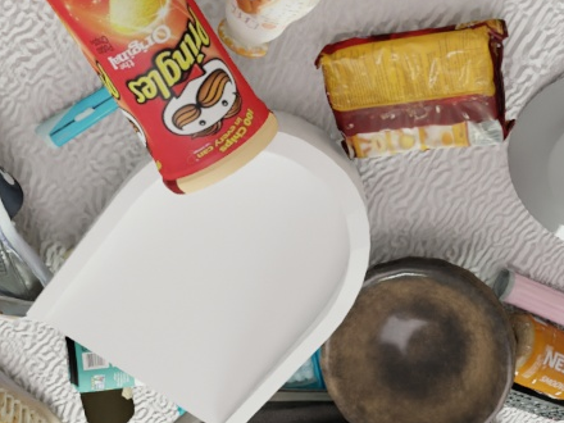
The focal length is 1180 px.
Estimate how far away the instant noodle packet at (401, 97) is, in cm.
83.7
